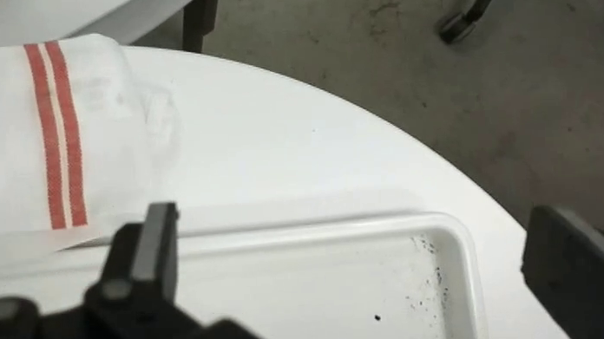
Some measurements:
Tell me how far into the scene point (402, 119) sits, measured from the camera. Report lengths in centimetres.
It's about 144.0 centimetres away.
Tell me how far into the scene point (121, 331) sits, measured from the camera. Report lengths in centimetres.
It's about 10.2 centimetres away.
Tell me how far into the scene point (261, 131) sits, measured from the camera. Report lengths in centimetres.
It's about 50.8 centimetres away.
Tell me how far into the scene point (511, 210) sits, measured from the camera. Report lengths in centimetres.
It's about 145.8 centimetres away.
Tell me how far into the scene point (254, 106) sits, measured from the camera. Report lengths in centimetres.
It's about 51.0 centimetres away.
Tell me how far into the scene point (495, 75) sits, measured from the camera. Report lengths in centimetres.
It's about 151.9 centimetres away.
